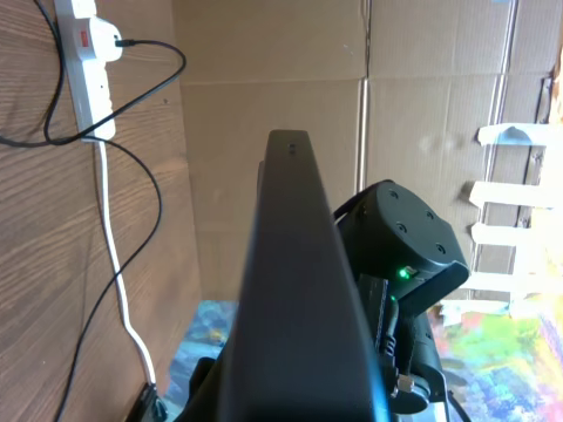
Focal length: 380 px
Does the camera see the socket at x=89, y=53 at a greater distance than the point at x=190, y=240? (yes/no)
No.
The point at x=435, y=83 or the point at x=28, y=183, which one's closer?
point at x=28, y=183
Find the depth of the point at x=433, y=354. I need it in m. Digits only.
0.257
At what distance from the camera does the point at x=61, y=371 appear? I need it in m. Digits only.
0.454
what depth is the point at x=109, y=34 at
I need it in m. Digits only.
0.468
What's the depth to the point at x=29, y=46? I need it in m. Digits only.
0.404
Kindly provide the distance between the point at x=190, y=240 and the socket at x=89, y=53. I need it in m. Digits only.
0.601
